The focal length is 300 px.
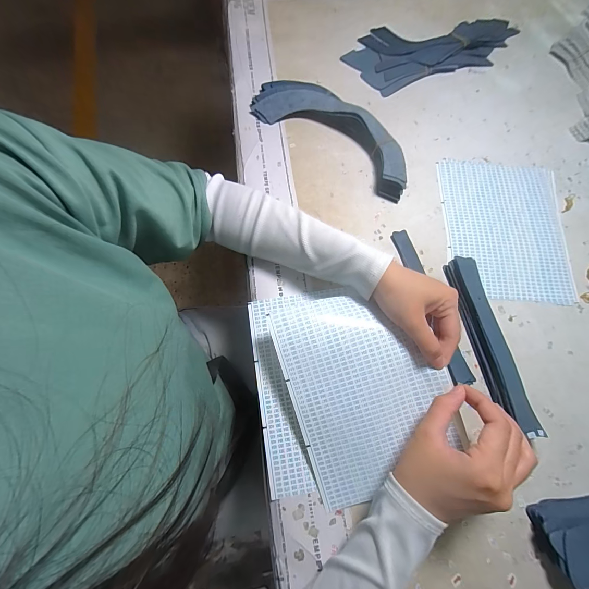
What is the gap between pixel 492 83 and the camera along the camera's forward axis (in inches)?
18.98

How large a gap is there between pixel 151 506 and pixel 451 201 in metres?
0.455

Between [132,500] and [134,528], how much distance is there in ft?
0.047

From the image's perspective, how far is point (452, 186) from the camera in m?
0.418

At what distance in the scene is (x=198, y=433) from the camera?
0.250 meters

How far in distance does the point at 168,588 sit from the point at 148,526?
45mm

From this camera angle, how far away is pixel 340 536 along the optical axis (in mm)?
287

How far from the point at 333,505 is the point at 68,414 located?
0.826 feet

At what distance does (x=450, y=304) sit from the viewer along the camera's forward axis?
11.10 inches

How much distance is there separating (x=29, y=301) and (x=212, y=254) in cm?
116.1

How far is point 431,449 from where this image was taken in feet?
0.780

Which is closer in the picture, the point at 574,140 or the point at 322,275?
the point at 322,275

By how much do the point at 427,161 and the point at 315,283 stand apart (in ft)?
0.819

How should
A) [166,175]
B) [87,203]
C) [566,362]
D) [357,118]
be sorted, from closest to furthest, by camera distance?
[87,203], [166,175], [566,362], [357,118]

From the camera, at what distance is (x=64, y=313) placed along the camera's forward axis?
0.565 feet

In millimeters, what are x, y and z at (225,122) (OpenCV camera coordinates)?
(-400, -1003, 1757)

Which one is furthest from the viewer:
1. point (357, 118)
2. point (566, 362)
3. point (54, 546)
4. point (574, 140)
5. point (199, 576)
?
point (199, 576)

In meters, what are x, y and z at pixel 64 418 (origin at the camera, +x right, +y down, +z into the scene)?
(-0.121, 0.065, 0.159)

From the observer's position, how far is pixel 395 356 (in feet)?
0.959

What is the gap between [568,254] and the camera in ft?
1.276

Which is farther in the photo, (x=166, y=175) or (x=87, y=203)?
(x=166, y=175)

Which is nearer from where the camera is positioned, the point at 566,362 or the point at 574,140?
the point at 566,362

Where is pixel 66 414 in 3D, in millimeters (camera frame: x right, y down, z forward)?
(-121, 64, 161)
